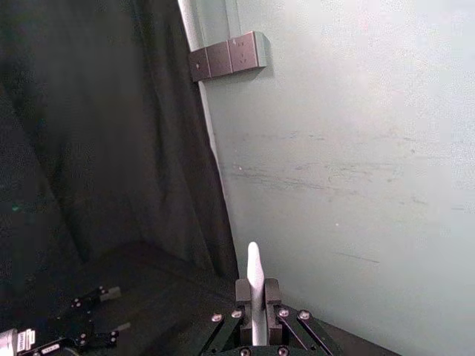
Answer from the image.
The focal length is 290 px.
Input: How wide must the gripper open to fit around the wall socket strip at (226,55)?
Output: ~0.085 m
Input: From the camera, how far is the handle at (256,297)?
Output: ~0.148 m
